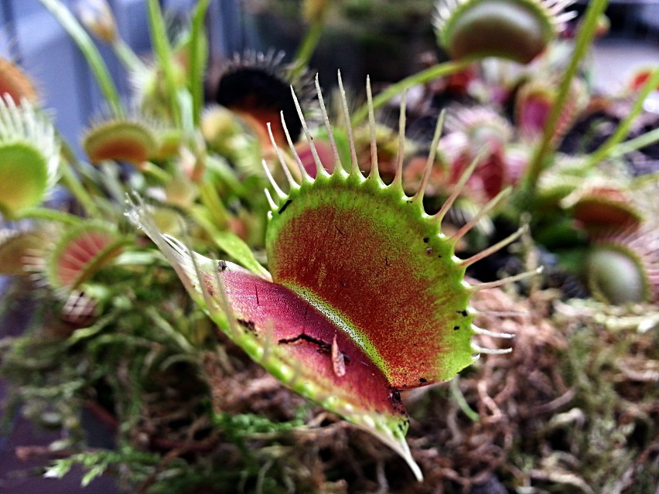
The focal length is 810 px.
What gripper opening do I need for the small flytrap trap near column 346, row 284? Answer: 29 millimetres
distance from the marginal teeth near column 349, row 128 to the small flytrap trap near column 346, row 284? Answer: 16 millimetres
